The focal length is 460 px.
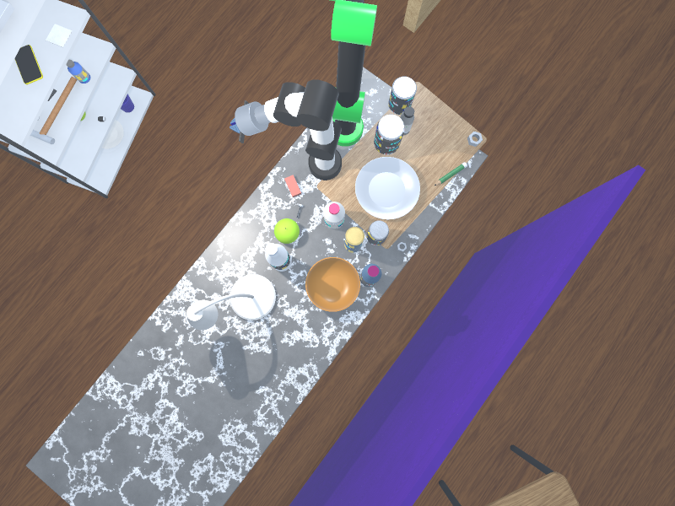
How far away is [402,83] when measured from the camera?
1389 millimetres

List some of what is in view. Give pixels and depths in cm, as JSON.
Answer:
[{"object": "bottle", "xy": [278, 256], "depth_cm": 123.7}, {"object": "plate", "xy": [387, 188], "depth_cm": 144.7}, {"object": "bowl", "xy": [332, 284], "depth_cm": 139.9}]

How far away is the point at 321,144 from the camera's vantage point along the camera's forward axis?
1225 millimetres

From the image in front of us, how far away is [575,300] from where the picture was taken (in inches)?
91.95

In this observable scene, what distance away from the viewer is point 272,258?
4.065 ft

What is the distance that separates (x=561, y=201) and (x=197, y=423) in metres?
2.049

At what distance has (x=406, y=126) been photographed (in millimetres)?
1411

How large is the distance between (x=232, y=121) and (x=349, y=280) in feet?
1.893

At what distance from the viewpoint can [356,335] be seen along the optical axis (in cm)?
230.4

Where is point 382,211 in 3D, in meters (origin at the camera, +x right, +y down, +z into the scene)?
(0.139, -0.128, 1.429)

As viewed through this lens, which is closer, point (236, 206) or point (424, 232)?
point (424, 232)

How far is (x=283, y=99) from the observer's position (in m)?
1.208

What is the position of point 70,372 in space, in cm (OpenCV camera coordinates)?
(-130.4, 58.3, 227.1)

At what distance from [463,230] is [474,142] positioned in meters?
0.989

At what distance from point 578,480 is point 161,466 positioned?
1.919m

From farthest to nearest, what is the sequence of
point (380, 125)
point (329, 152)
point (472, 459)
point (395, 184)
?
point (472, 459)
point (395, 184)
point (380, 125)
point (329, 152)

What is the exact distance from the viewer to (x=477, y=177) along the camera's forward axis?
2437mm

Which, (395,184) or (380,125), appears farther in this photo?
(395,184)
